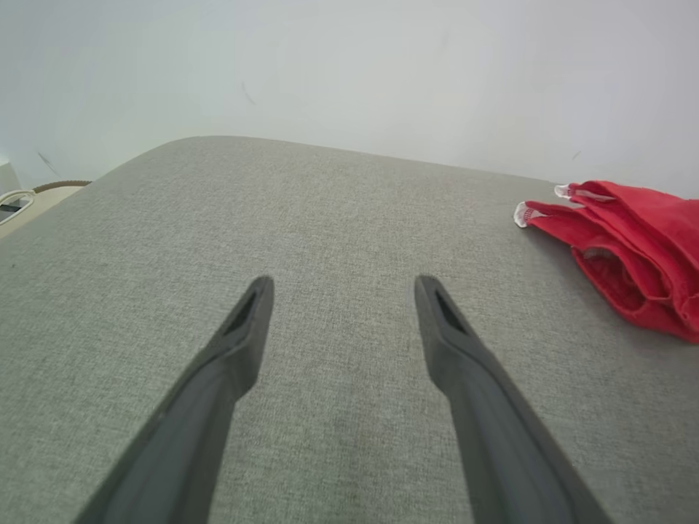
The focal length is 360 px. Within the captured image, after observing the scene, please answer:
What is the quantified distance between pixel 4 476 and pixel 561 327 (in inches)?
11.27

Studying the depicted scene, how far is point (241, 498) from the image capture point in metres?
0.140

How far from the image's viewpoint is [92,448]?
14.5cm

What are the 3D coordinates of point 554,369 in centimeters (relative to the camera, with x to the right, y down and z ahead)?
(11.0, 5.8, 19.4)

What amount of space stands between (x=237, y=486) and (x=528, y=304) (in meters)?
0.190

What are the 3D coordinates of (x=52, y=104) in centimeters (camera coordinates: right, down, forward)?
(-53.1, -28.2, 58.7)

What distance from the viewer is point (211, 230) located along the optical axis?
10.30 inches

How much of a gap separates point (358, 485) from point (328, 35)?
552 millimetres

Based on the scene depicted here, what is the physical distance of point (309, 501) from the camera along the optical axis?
14.2cm

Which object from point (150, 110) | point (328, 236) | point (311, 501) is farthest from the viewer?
point (150, 110)

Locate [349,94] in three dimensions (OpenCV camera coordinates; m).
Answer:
(-0.001, -0.261, 0.544)

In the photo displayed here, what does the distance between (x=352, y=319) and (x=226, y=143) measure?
0.318 metres

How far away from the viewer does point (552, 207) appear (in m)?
0.271

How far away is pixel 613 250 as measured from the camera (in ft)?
0.732

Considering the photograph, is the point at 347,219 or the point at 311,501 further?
the point at 347,219

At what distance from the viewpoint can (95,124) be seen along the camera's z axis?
602 millimetres

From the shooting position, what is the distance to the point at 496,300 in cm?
22.7

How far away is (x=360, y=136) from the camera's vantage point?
579mm

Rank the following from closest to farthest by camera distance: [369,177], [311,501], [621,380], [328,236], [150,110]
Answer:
[311,501], [621,380], [328,236], [369,177], [150,110]

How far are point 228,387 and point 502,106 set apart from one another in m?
0.588

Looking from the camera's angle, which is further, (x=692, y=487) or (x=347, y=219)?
(x=347, y=219)

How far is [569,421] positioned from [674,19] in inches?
23.18

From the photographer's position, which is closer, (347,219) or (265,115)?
(347,219)
